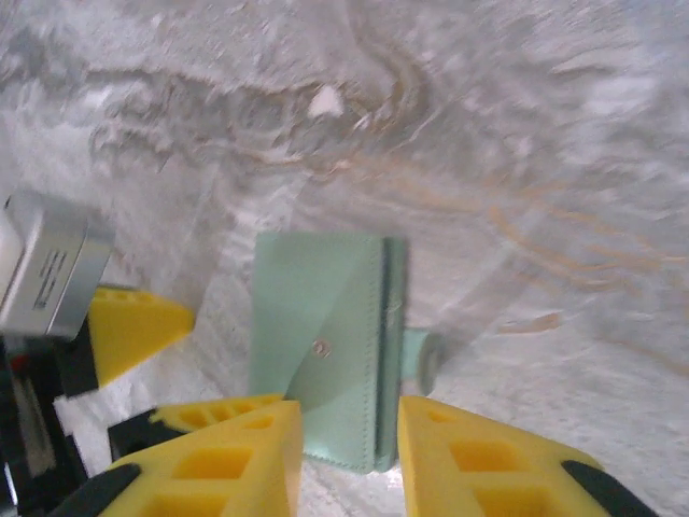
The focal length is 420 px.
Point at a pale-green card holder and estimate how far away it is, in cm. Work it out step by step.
Location: (323, 334)
Opposite edges: (338, 466), (345, 233)
Size in the image = sqrt((345 - 338)^2 + (466 - 233)^2) = 233 px
Real size: about 10.3 cm
Distance from the camera = focal length * real size / size in the image = 420 * 10.3 / 233 = 18.6 cm
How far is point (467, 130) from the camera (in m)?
0.183
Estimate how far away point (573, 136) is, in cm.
16.2
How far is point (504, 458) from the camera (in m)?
0.071
